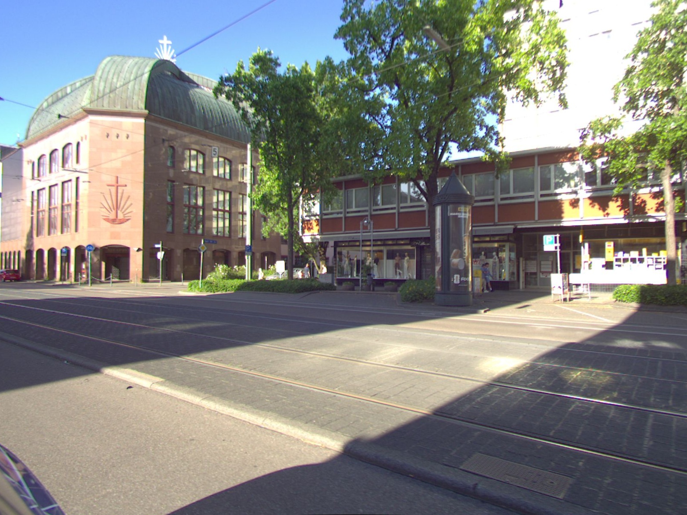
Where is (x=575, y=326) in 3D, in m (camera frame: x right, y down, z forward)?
(6.33, 1.83, 11.48)

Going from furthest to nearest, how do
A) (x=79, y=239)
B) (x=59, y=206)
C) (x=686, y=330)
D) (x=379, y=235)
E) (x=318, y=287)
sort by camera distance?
(x=59, y=206) > (x=79, y=239) > (x=379, y=235) > (x=318, y=287) > (x=686, y=330)

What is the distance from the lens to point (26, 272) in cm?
5313

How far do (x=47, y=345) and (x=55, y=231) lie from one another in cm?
4782

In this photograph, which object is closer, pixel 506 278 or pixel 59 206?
pixel 506 278

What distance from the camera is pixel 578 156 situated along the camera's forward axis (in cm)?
2277

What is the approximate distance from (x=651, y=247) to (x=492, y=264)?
9.67m

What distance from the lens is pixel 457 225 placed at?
55.4 feet

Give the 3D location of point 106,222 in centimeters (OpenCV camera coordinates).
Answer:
(-2260, -329, 4166)

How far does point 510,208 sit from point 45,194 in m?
50.7

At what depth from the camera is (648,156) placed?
1934 centimetres

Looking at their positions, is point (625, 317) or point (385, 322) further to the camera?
point (625, 317)

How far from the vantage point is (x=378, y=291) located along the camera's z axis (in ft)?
91.0

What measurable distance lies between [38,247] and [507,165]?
51760mm

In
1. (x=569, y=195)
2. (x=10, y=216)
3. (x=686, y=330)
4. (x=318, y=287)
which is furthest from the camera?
(x=10, y=216)

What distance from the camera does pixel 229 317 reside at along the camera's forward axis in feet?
40.7

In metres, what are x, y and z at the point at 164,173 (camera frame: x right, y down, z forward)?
(-18.31, -8.39, 44.36)

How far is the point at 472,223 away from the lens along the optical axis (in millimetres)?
17414

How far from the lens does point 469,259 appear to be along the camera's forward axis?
17043mm

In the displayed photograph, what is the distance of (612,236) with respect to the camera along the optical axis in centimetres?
2326

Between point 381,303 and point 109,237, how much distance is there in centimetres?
3319

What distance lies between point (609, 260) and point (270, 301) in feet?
61.9

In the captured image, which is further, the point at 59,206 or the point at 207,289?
the point at 59,206
